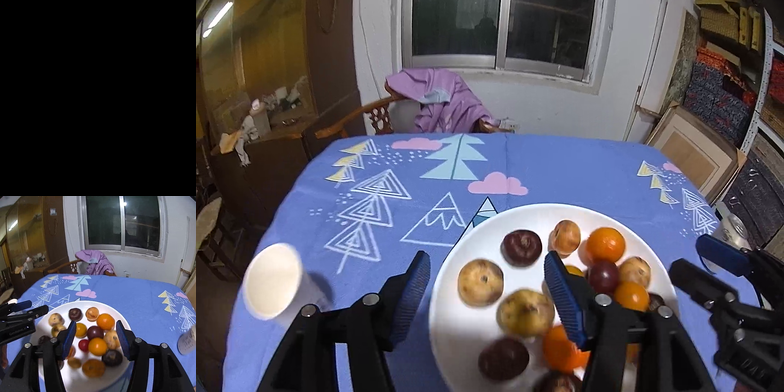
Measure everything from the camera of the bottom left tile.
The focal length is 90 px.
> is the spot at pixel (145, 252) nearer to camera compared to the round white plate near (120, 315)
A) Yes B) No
B
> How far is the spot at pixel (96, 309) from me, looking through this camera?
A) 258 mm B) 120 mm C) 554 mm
A
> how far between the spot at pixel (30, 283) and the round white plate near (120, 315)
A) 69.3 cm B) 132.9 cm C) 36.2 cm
B
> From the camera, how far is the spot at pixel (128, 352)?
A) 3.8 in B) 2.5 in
B
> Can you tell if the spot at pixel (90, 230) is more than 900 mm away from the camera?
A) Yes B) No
A
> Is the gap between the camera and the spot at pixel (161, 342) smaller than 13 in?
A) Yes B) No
A
